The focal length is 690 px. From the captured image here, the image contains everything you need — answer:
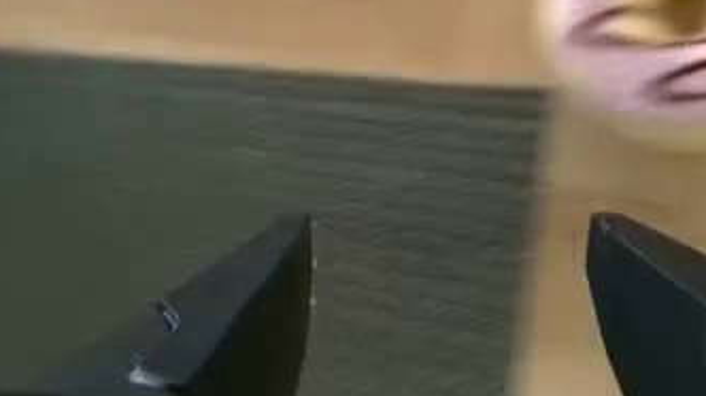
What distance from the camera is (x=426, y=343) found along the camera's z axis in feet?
0.759

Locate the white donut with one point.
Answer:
(694, 9)

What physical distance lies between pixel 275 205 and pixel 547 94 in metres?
0.104

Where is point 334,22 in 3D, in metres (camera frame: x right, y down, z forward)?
(-0.007, -0.065, 0.255)

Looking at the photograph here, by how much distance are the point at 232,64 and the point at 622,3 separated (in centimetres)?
15.0

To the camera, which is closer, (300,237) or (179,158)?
(300,237)

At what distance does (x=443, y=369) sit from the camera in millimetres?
229

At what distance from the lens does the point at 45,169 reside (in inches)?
11.74

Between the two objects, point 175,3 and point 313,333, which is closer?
point 313,333

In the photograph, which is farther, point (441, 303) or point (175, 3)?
point (175, 3)

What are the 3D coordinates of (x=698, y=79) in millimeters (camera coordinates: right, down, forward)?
(89, -30, 170)

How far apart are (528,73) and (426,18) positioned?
0.042 meters

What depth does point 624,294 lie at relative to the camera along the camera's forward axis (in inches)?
3.65

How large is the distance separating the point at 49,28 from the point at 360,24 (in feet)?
0.479

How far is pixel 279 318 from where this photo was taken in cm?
8.5

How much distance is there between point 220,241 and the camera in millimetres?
264

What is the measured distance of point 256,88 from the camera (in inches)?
10.41

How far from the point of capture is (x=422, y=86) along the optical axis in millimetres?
240
